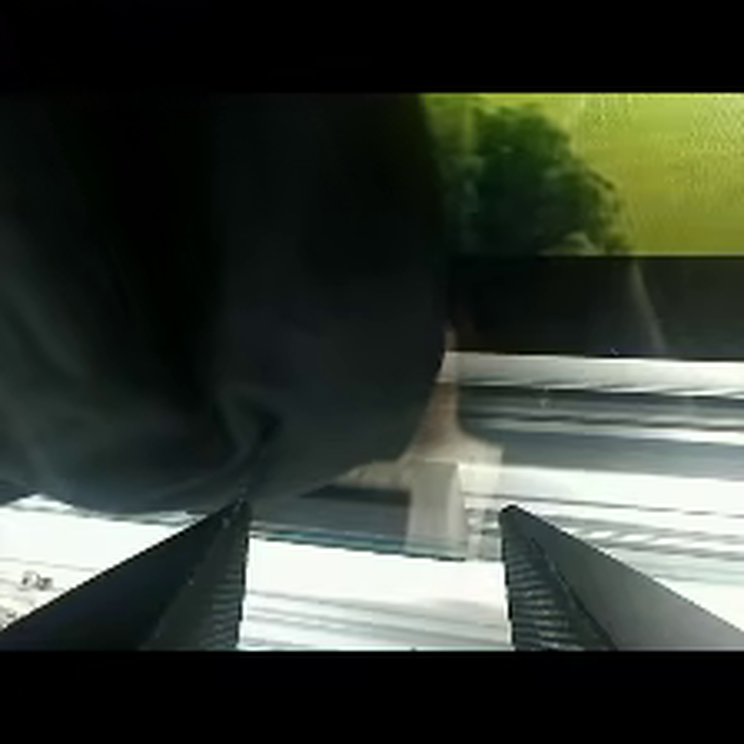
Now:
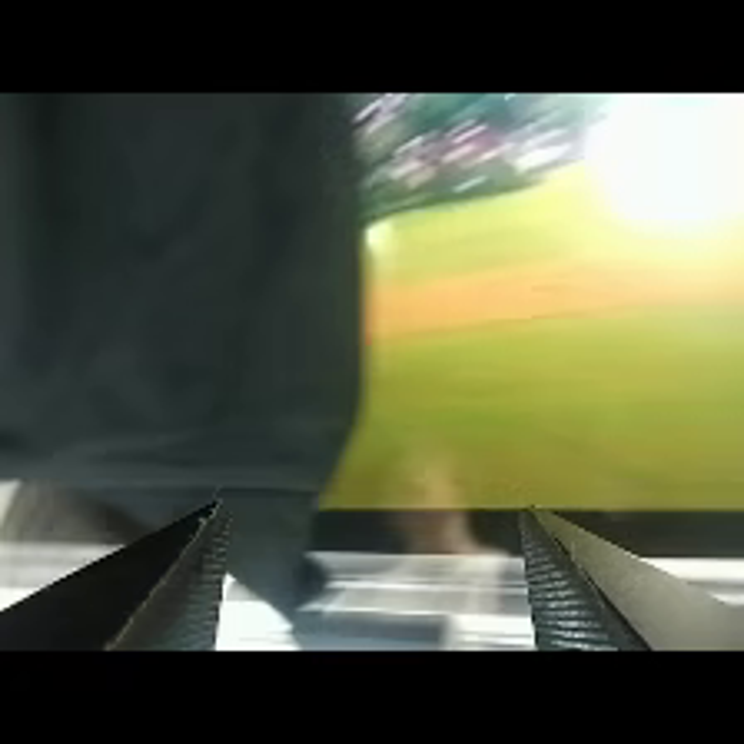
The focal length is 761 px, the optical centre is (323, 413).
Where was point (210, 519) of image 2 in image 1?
on the gripper
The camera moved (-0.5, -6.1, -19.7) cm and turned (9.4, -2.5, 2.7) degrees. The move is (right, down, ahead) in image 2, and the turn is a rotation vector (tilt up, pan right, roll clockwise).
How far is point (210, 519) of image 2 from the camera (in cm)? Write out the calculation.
Same point in image 1: it moves with the camera, so can't triangulate
Estimated depth ≈ 15.1 cm
